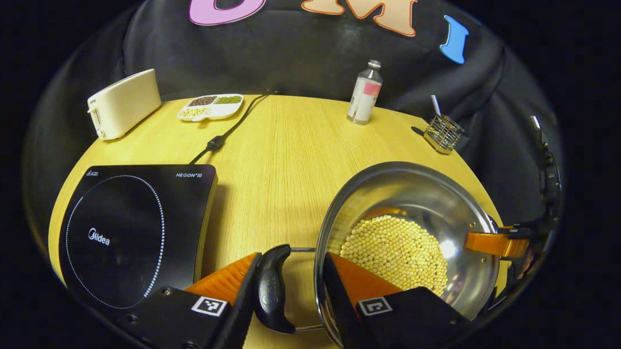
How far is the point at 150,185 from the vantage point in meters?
0.150

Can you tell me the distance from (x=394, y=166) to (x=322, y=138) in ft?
0.628

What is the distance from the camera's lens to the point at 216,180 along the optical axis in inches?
7.41

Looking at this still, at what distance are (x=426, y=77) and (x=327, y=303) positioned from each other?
2.357ft

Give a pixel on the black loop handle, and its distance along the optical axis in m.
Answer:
(273, 288), 0.090 m

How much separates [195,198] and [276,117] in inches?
11.56

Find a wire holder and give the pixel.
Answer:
(442, 132)

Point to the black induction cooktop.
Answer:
(128,234)

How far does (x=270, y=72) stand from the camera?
456 millimetres

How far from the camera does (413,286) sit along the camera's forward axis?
5.68 inches

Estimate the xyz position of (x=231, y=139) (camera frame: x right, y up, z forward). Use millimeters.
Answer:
(-143, 74, 306)

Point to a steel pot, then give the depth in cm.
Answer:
(418, 194), 20.5 cm

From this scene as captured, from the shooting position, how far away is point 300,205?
0.229m

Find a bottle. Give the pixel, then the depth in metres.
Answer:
(365, 92), 0.356 metres

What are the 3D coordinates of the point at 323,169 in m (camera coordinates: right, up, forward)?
(0.021, 0.009, 0.284)

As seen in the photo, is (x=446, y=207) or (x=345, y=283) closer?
(x=345, y=283)

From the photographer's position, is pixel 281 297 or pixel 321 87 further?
pixel 321 87

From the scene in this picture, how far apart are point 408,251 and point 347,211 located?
0.106 meters

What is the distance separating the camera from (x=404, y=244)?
0.186 metres

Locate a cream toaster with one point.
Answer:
[122, 104]

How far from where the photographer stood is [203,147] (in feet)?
0.913

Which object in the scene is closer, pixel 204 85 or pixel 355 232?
pixel 355 232

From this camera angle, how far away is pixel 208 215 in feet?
0.509
